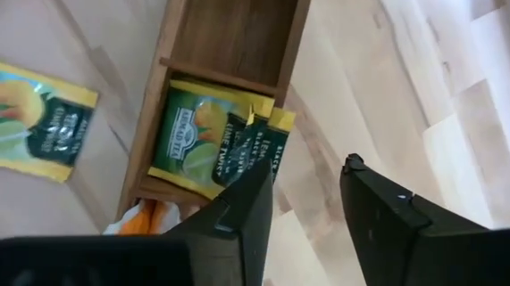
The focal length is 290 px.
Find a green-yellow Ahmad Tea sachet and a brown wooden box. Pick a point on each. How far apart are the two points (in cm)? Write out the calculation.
Green-yellow Ahmad Tea sachet: at (46, 105), depth ≈ 18.9 cm
Brown wooden box: at (238, 5), depth ≈ 20.7 cm
Offset across the image ≈ 14.3 cm
Depth offset = 20.7 − 18.9 = 1.8 cm
Total distance = √(offset across the image² + depth offset²) = √(14.3² + 1.8²) = 14.4 cm
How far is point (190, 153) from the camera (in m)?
0.18
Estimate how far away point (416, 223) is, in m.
0.06
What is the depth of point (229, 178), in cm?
16.9
